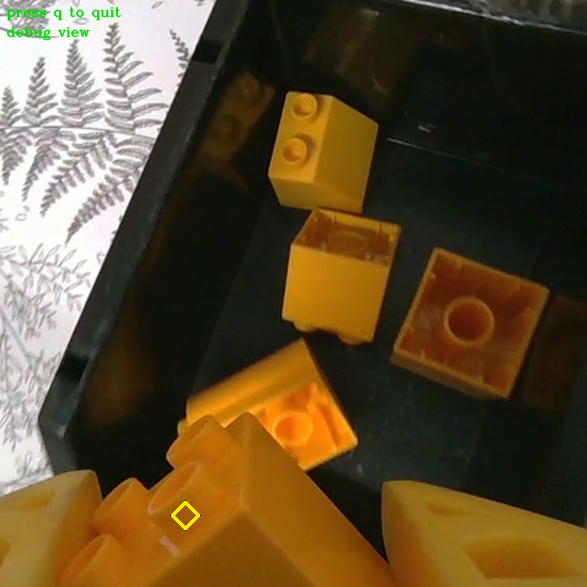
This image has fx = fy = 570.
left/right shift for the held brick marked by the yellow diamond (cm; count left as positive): 0.8
